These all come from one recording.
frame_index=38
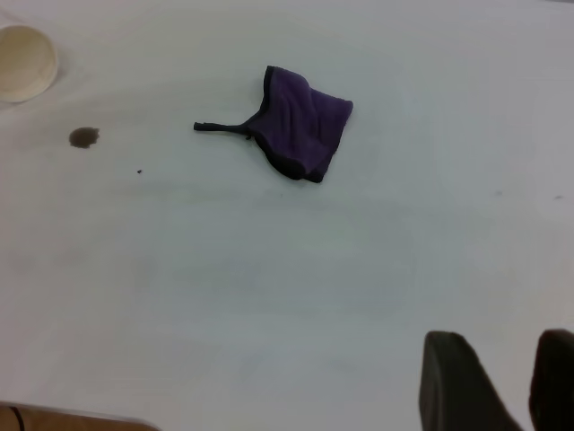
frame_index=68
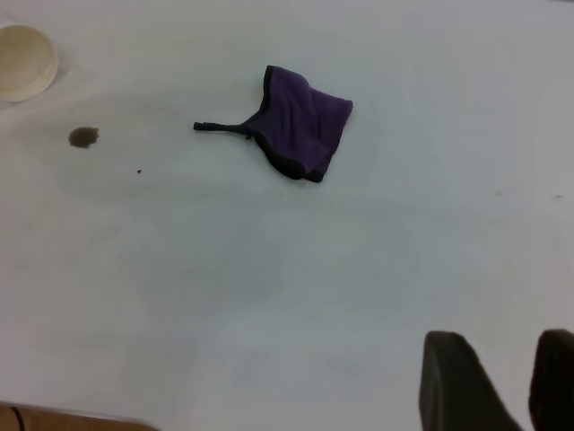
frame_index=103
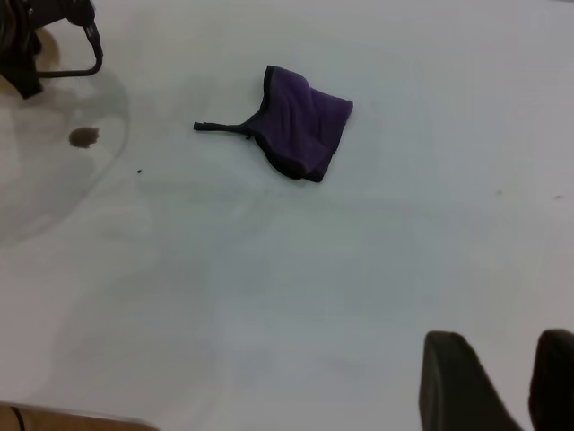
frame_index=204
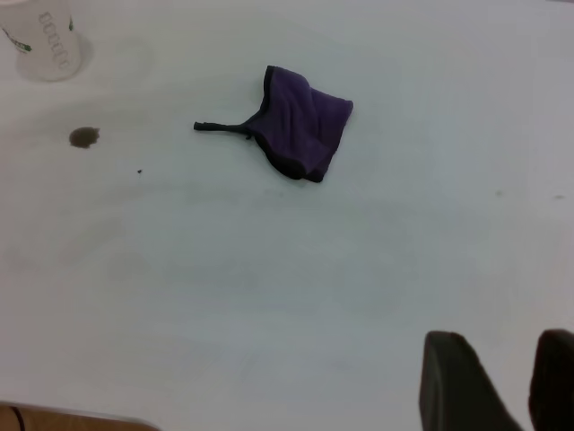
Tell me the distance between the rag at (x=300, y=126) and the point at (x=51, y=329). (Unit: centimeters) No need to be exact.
approx. 33 centimetres
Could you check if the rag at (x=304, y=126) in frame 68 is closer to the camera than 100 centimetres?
yes
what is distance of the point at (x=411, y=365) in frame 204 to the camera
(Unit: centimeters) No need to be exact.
approx. 48 centimetres
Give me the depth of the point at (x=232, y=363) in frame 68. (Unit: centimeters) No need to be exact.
approx. 48 centimetres
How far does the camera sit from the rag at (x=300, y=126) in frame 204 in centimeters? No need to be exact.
approx. 61 centimetres
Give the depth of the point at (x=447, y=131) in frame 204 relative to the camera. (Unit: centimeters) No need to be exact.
approx. 62 centimetres
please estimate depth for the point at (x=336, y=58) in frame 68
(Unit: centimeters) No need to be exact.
approx. 68 centimetres
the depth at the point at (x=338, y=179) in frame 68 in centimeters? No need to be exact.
approx. 58 centimetres
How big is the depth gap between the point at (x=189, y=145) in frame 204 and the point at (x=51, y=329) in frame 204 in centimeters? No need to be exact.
approx. 11 centimetres
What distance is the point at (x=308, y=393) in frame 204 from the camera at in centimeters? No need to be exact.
approx. 47 centimetres
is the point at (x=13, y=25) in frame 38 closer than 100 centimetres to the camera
yes
